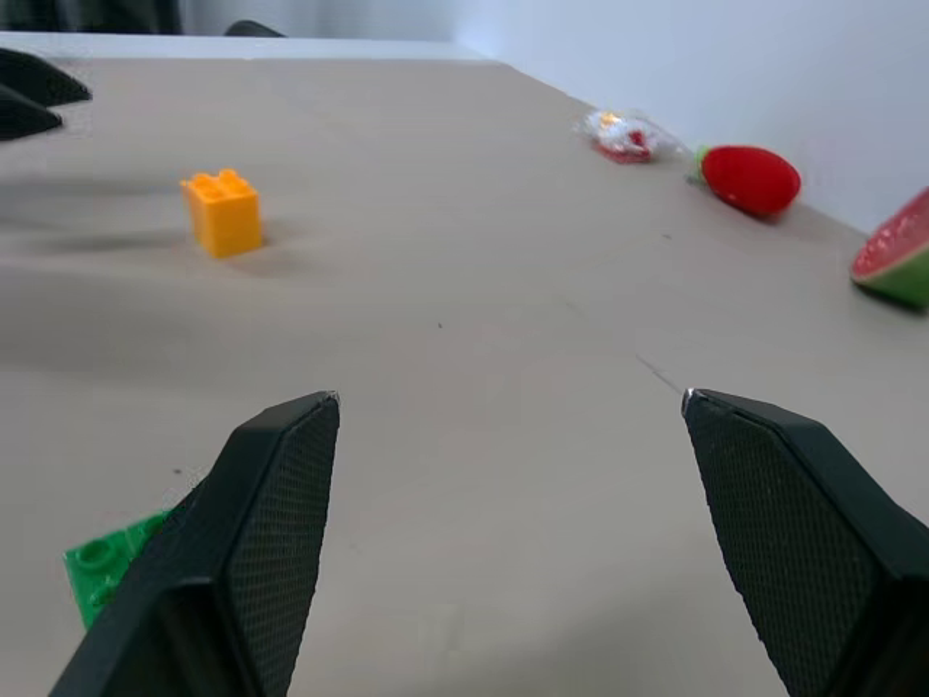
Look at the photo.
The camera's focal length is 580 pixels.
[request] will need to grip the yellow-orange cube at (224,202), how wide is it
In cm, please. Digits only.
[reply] 3.9
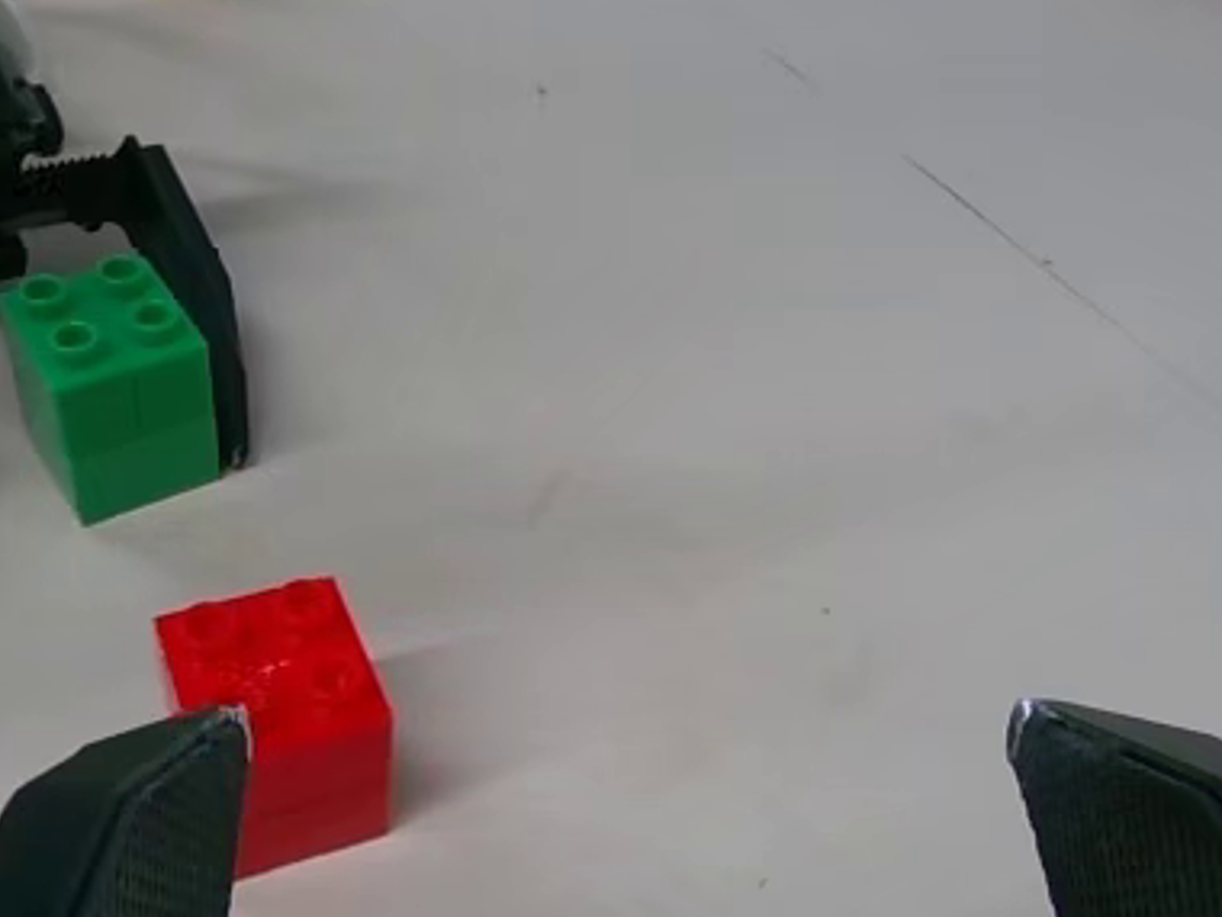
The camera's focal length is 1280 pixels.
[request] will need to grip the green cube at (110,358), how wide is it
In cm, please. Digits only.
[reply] 3.6
